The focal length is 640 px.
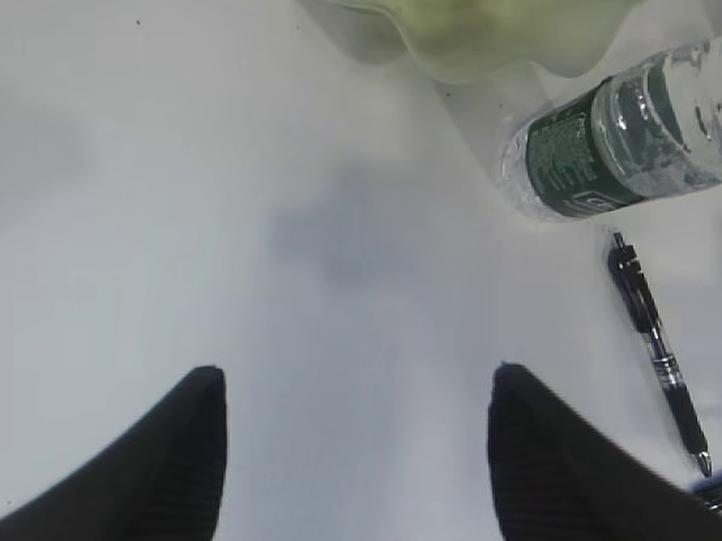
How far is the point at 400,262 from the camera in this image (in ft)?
1.088

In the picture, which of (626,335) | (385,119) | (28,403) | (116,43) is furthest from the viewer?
(626,335)

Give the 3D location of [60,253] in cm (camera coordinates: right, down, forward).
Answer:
(-13.1, -0.7, 28.0)

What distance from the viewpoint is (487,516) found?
0.335 meters

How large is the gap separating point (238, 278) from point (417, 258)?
0.093 meters

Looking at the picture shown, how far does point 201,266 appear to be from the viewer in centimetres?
29.9

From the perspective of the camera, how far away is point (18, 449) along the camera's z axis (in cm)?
26.9

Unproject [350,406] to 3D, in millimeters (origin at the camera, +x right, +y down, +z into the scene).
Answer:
(-5, 66, 316)

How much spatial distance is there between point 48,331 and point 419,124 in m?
0.207

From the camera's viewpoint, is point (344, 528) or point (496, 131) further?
point (496, 131)

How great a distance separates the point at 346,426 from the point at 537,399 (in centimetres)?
22.0

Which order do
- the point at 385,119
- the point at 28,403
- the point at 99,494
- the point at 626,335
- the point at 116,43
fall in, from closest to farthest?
the point at 99,494 → the point at 28,403 → the point at 116,43 → the point at 385,119 → the point at 626,335

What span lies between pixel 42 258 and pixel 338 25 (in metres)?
0.186

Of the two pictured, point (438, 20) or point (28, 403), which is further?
point (438, 20)

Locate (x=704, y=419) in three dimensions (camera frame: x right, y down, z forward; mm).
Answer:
(200, 86, 386)

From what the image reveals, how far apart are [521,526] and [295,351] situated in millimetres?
213

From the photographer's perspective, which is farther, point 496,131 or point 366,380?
point 496,131

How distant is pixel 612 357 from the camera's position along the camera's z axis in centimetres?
36.9

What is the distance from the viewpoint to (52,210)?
0.280 m

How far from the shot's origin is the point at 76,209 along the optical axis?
284 mm

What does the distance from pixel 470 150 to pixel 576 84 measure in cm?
8.5

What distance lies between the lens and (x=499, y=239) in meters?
0.352

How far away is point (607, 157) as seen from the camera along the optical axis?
0.279 metres
